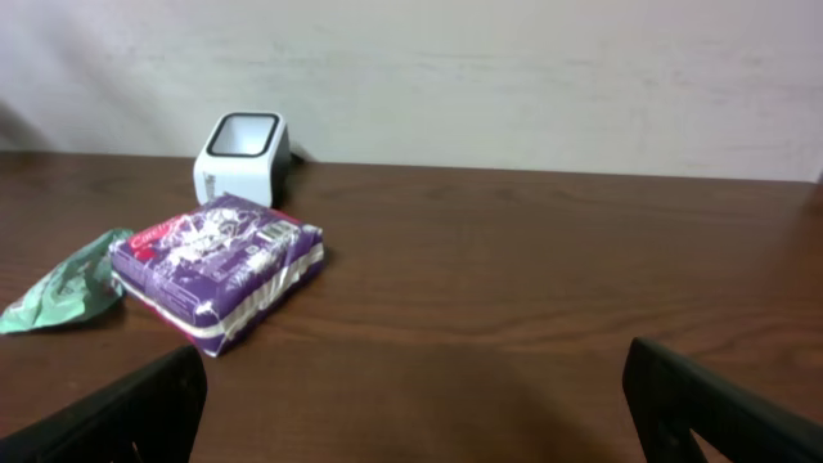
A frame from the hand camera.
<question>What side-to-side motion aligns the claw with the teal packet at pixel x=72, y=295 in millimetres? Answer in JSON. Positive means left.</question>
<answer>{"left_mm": 246}</answer>
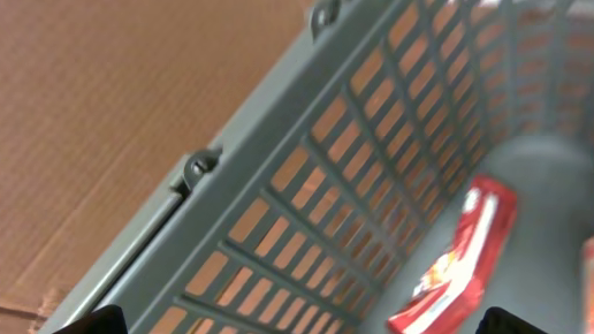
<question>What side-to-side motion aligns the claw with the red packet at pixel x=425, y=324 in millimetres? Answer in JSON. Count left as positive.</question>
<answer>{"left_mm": -106}</answer>
